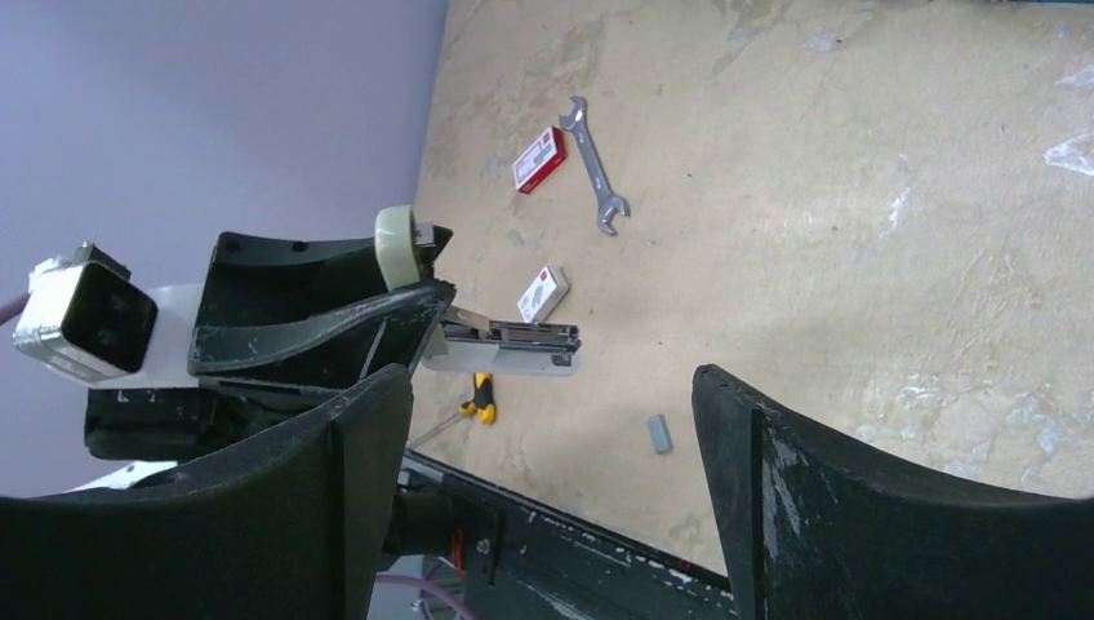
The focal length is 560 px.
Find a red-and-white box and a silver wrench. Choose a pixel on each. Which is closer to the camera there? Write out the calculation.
Red-and-white box: at (541, 158), depth ≈ 57.6 cm
Silver wrench: at (613, 206), depth ≈ 49.3 cm
Comparison: 49.3 < 57.6
Closer: silver wrench
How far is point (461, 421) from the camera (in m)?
0.635
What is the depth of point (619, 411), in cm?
45.5
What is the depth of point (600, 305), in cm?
49.1
